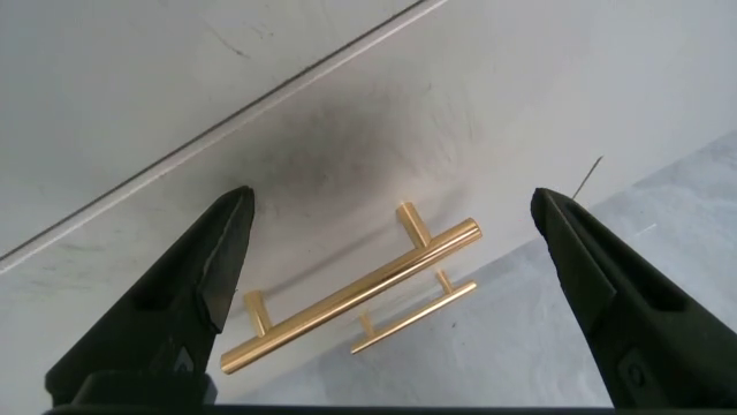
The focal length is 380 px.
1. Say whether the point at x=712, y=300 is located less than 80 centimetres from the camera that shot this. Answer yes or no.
Yes.
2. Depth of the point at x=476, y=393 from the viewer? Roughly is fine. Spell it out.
Fifty-eight centimetres.
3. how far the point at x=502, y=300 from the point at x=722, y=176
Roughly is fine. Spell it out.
Thirty-nine centimetres.
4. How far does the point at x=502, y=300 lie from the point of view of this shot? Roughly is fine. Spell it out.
Sixty-one centimetres.
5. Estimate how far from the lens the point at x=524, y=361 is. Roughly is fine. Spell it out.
Fifty-seven centimetres.
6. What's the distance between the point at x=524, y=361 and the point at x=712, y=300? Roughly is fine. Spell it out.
Twenty-eight centimetres.
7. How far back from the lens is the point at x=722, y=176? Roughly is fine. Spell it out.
Fifty-eight centimetres.
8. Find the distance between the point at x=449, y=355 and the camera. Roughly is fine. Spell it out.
Sixty centimetres.
